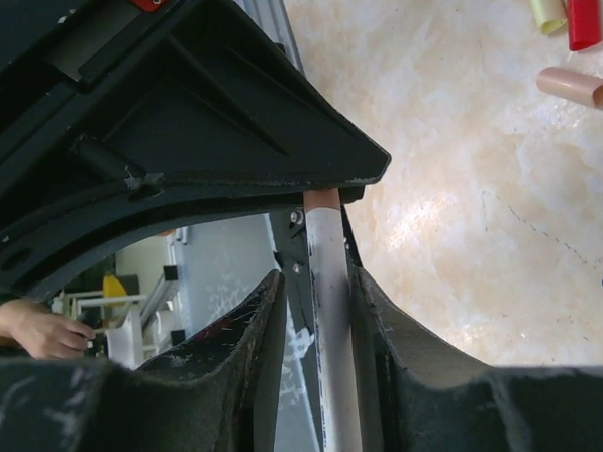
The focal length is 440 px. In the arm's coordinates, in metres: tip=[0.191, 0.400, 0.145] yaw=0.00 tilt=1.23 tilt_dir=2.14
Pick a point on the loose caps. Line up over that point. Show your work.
Loose caps: pixel (573, 86)
Spot straight below the gripper: (318, 278)
Offset right in the picture ≈ 0.028 m
Offset up in the picture ≈ 0.083 m
Picture right, in the arm's axes = (cos(yaw), sin(yaw)) = (cos(0.00), sin(0.00)) = (1.000, 0.000)
Picture up, in the arm's axes = (-sin(yaw), cos(yaw)) = (0.000, 1.000)
Move = offset right × picture right + offset up × picture up = 0.028 × (1.000, 0.000) + 0.083 × (0.000, 1.000) = (0.028, 0.083) m
Goal = tip + move = (0.191, 0.400) + (0.028, 0.083) = (0.219, 0.483) m
Distance to move = √(0.028² + 0.083²) = 0.088 m
Lined up to begin with (within 0.02 m)? 0.088 ≥ 0.02, so no
